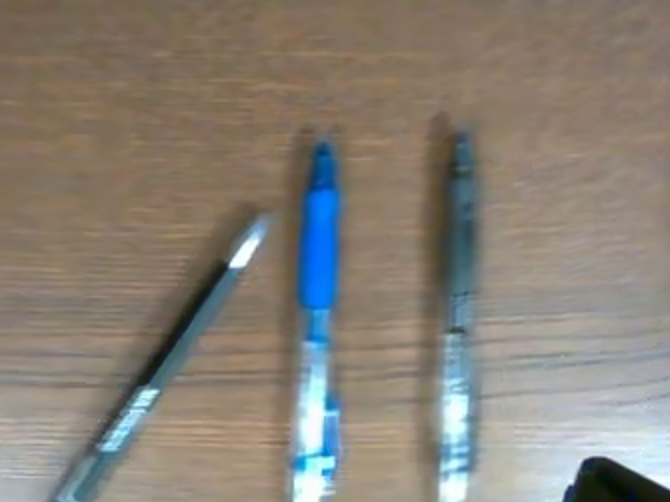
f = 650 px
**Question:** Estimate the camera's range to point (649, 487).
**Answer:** 84 mm

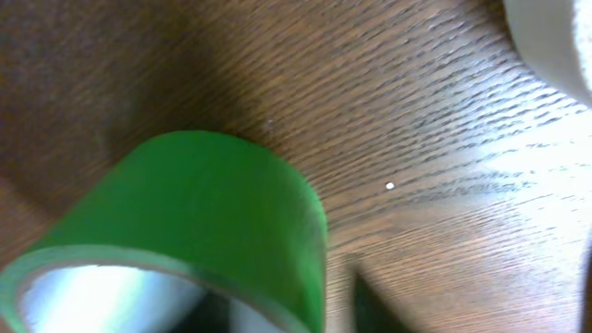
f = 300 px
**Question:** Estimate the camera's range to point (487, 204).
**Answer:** 107 mm

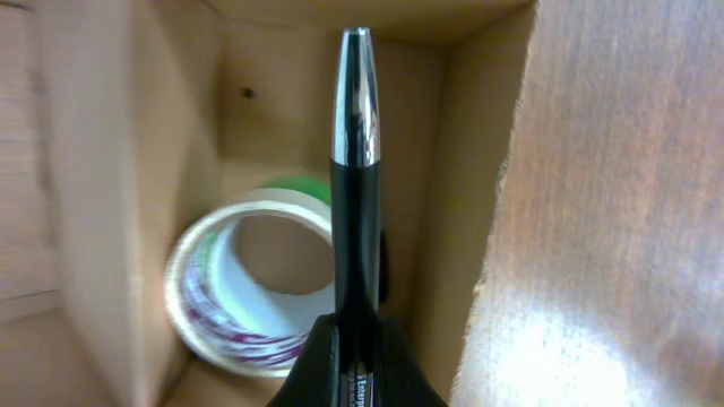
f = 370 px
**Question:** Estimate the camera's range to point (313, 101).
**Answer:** 220 mm

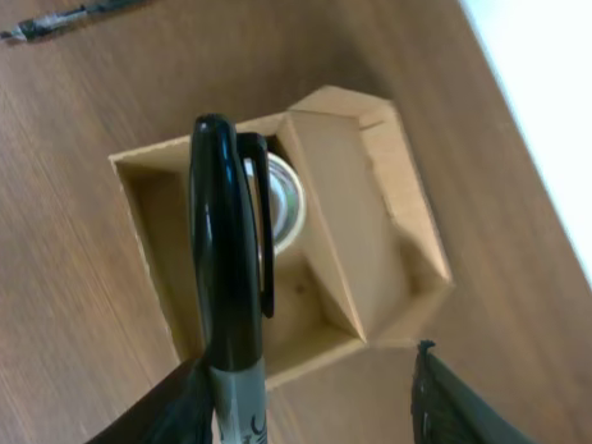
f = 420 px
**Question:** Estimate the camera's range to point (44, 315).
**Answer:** 367 mm

